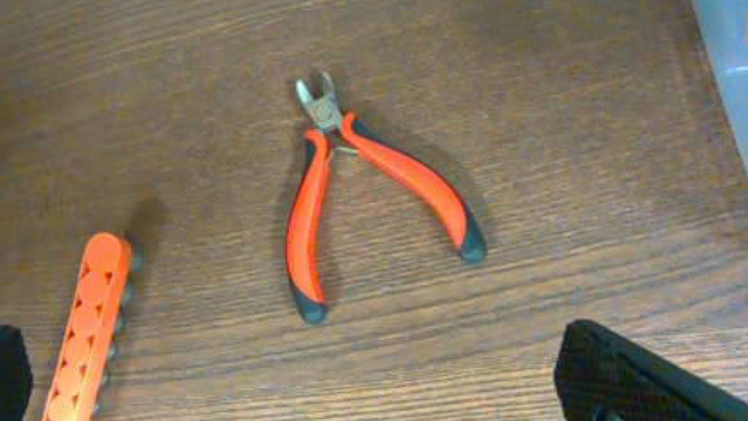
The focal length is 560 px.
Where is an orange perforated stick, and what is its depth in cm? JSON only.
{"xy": [107, 258], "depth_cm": 25.2}
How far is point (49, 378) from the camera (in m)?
0.269
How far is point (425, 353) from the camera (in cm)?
22.1
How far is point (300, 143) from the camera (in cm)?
26.2
